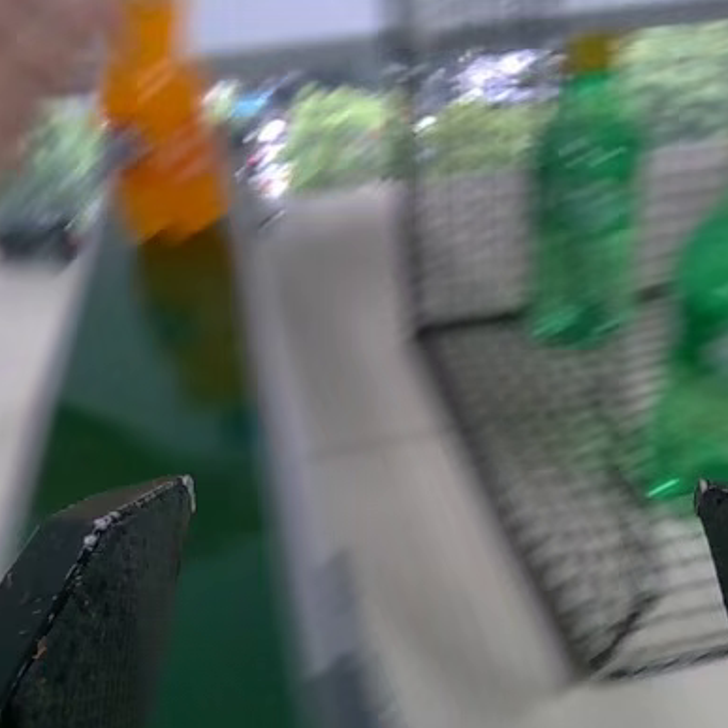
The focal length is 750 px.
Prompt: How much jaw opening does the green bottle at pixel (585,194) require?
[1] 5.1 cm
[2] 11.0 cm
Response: 1

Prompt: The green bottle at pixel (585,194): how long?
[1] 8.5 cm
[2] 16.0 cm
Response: 2

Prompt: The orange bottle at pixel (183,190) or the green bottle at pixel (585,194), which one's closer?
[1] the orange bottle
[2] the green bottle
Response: 2

